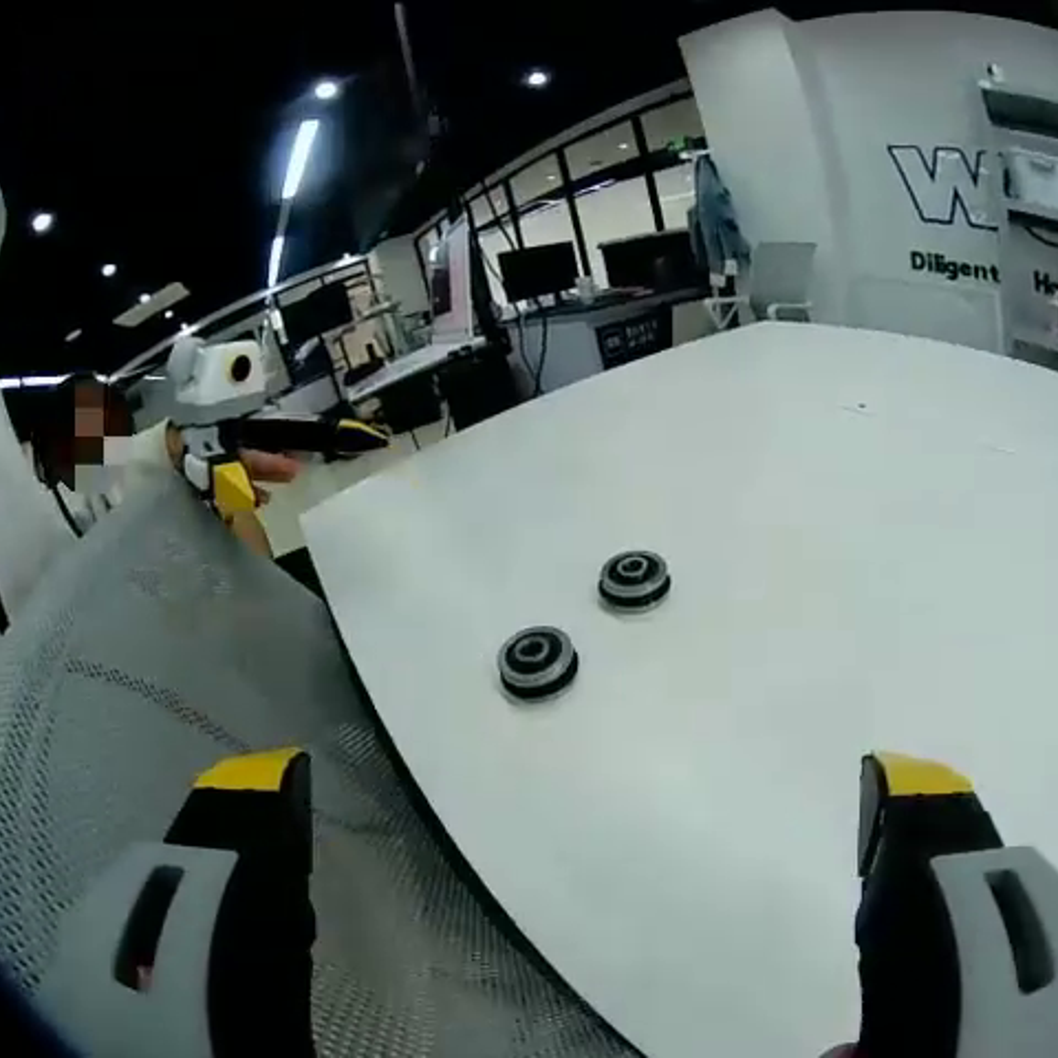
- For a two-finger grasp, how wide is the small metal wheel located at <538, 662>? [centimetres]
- Somewhere near 4.2 centimetres.
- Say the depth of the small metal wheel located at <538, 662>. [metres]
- The small metal wheel located at <538, 662> sits about 0.235 metres away.
